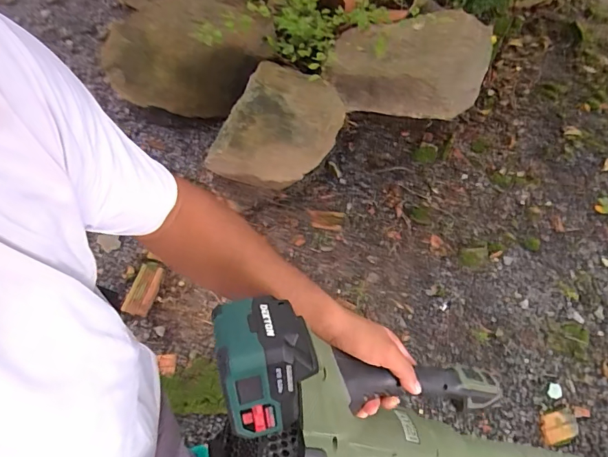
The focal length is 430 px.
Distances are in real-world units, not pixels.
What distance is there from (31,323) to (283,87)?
137.1 centimetres

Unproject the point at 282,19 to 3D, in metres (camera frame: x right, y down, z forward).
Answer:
(-0.090, -0.863, 1.796)

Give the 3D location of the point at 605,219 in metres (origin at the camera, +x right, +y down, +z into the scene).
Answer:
(1.218, -0.037, 1.754)

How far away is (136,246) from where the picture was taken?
5.207 feet

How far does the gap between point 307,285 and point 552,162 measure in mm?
1845

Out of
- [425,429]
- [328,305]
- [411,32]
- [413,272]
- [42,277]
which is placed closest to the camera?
[42,277]

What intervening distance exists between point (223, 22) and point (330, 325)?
154.8 centimetres

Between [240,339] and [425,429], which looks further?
[425,429]

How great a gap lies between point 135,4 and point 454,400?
235.1 centimetres

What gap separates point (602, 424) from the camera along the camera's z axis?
138.6cm

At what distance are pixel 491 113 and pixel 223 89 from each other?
125.3 cm

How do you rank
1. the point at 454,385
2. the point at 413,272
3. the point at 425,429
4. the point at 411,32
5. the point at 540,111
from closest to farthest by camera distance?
the point at 454,385 → the point at 425,429 → the point at 413,272 → the point at 411,32 → the point at 540,111

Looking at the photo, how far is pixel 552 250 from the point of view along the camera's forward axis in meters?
1.680

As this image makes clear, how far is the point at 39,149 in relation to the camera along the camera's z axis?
26.6 cm

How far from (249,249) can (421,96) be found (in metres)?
1.537

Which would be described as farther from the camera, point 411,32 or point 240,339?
point 411,32

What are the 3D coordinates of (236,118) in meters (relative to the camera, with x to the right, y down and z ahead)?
(-0.221, -0.362, 1.433)

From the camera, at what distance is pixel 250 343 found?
1.238 feet

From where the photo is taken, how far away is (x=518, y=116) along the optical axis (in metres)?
2.064

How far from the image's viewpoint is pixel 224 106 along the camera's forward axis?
1712 mm

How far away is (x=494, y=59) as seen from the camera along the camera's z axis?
233.2 centimetres

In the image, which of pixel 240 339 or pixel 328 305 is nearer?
pixel 240 339

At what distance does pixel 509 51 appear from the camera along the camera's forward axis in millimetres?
2462
